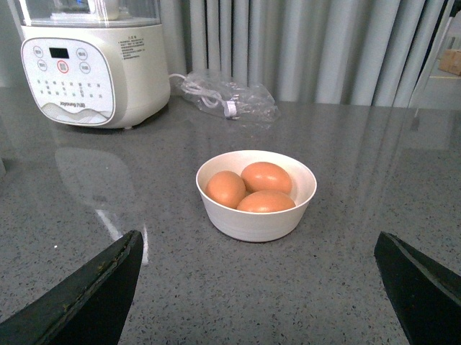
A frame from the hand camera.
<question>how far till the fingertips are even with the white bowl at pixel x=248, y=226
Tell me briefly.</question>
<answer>Roughly 12.0 centimeters.</answer>
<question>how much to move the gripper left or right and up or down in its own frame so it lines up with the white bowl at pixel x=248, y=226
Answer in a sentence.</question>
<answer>Move the gripper 0.7 centimeters right and 9.5 centimeters down.</answer>
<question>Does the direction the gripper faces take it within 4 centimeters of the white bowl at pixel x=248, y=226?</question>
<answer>No</answer>
